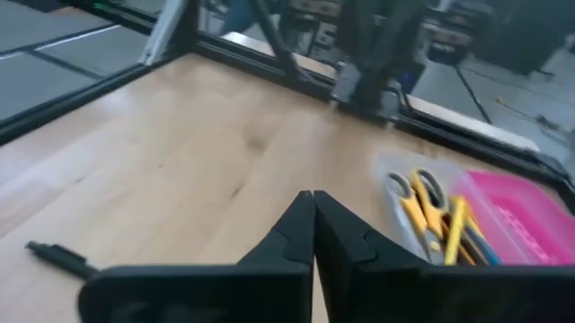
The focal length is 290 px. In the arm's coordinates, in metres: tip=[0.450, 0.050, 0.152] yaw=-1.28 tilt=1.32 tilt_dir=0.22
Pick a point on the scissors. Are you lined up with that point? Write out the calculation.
Scissors: pixel (415, 199)
Where the gripper would land, going straight down: below the picture
Error right in the picture ~ 0.181 m
Error up in the picture ~ 0.178 m
Picture right, in the arm's axes = (cos(yaw), sin(yaw)) = (cos(-1.28), sin(-1.28)) = (0.287, -0.958)
Picture up, in the arm's axes = (-sin(yaw), cos(yaw)) = (0.958, 0.287)
Move = error right * picture right + error up * picture up = 0.181 * (0.287, -0.958) + 0.178 * (0.958, 0.287) = (0.222, -0.122) m
Target = tip + move = (0.450, 0.050) + (0.222, -0.122) = (0.672, -0.072) m
Length of the move = sqrt(0.222**2 + (-0.122)**2) = 0.253 m
Lined up (within 0.02 m)? 0.253 >= 0.02, so no
